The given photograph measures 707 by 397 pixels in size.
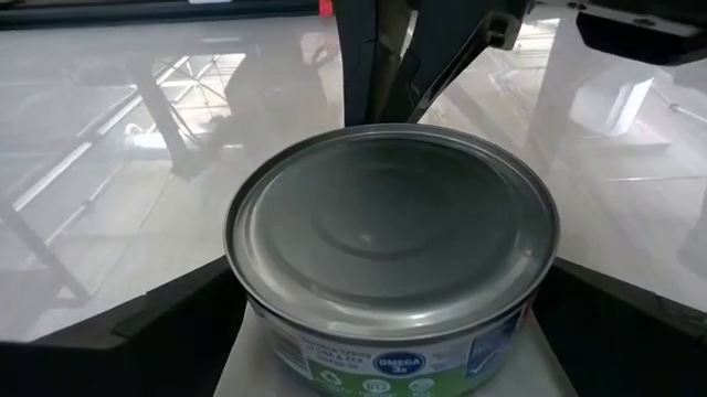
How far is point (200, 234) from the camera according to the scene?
0.151m

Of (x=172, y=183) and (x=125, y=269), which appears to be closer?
(x=125, y=269)

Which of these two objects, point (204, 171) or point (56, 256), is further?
point (204, 171)

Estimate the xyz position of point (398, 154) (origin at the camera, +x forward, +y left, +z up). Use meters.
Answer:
(0.107, -0.012, 0.014)

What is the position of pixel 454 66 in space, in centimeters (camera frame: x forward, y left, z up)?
(11.8, -3.2, 4.5)

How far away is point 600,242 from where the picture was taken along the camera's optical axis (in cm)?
13.9

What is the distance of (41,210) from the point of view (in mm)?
168

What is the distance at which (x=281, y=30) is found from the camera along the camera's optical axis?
0.391m

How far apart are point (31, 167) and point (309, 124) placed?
0.157 m

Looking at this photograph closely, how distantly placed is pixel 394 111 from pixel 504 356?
0.084 metres

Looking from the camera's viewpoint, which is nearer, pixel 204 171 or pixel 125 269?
pixel 125 269

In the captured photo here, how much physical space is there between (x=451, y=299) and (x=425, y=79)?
7.5 cm

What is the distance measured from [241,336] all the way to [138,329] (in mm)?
56

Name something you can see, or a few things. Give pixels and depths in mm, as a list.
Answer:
- silver-lidded tin (392, 248): 86 mm

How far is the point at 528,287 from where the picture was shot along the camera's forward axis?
0.247 ft

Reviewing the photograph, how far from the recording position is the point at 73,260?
0.464ft

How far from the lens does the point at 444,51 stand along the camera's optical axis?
11.2cm

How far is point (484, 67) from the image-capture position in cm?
28.9
